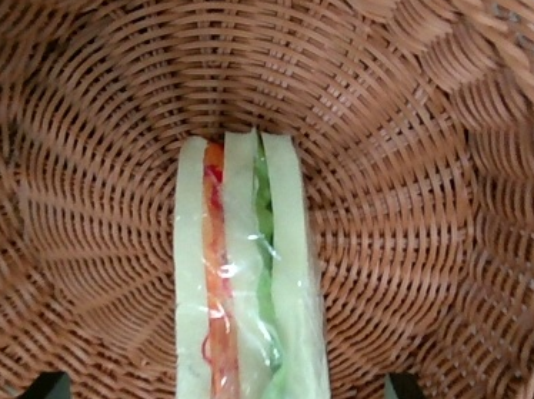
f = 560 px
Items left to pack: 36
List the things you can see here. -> sandwich, wicker basket, gripper tips
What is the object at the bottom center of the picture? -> a wrapped sandwich
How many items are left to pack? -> 36 items
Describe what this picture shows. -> A sandwich in clear plastic wrap lies in a brown wicker basket, with two dark gripper tips at the bottom edge.
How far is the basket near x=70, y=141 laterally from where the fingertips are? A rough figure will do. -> 3 in left
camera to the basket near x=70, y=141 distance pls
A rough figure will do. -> About 10 in
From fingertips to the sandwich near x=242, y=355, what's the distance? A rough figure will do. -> About 1 in
